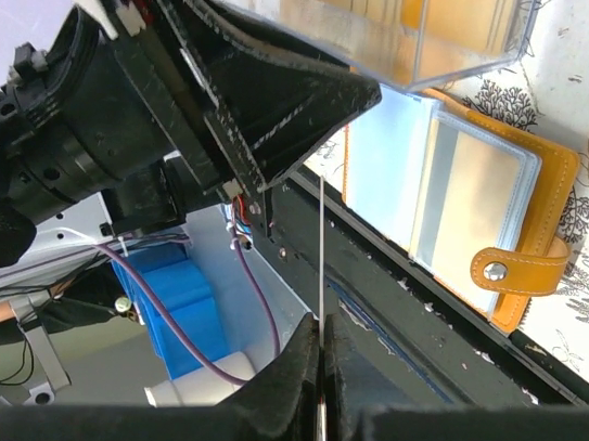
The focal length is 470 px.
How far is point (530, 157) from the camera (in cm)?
19.7
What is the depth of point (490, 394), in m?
0.288
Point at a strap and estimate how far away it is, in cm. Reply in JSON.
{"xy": [527, 274], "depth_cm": 20.3}
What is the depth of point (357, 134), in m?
0.314
